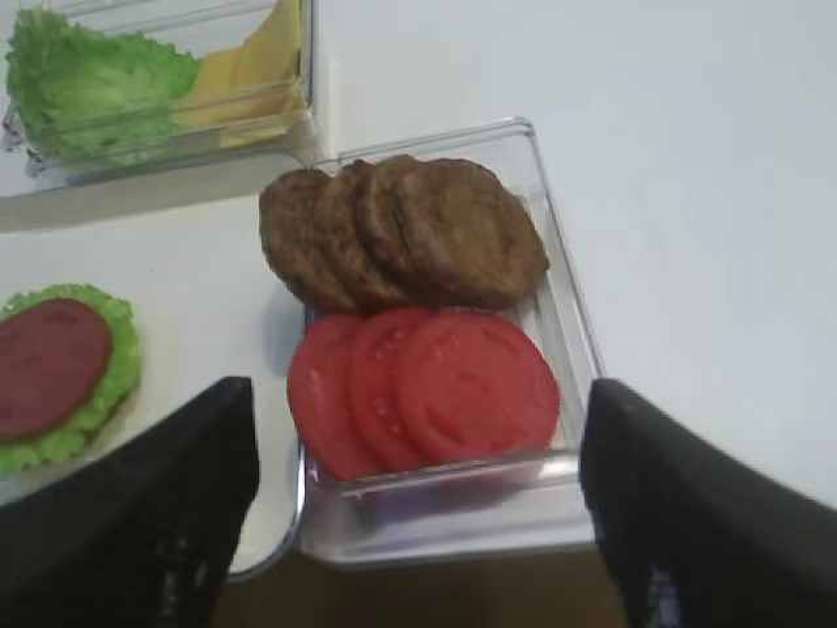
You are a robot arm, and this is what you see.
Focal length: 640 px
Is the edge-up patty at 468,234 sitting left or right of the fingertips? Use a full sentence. With the gripper as reference, the edge-up patty at 468,234 sits to the right.
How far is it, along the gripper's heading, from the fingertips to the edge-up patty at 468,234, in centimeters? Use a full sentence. To be level with the edge-up patty at 468,234, the gripper must still advance 21.2 centimetres.
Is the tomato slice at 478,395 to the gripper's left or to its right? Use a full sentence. Relative to the end effector, the tomato slice at 478,395 falls on the right.
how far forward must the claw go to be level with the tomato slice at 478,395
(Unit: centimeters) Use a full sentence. Moving straight along its axis, the tool tip reaches the level of the tomato slice at 478,395 after 15.6 centimetres.
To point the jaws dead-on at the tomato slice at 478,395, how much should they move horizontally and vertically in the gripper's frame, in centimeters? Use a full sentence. The in-plane displacement from the gripper axis to the tomato slice at 478,395 amounts to 2.8 centimetres to the right and 8.6 centimetres down.
